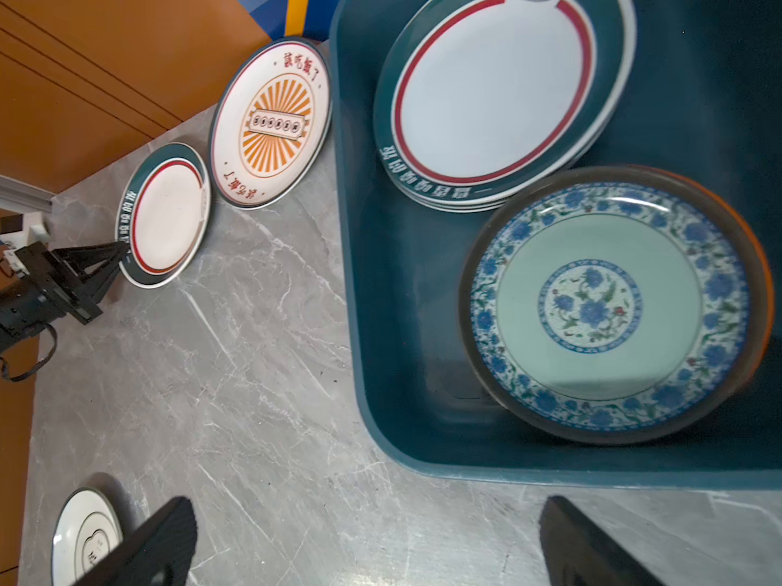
end effector approach offset of the teal patterned plate seen at (617, 285) = 134 millimeters
the teal patterned plate seen at (617, 285) offset from gripper (L/R) = Right by 153 millimeters
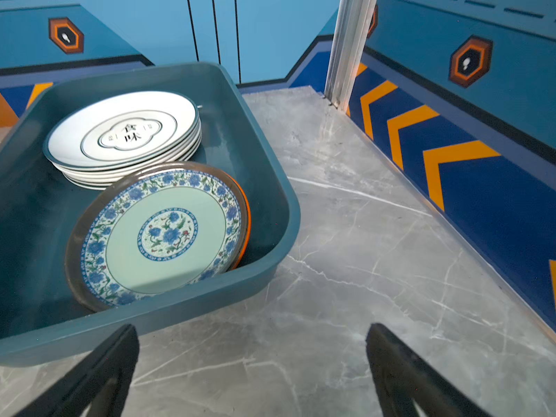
end effector approach offset of the teal patterned plate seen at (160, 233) = 120 millimeters
the teal patterned plate offset from gripper (L/R) = Left by 81 millimeters
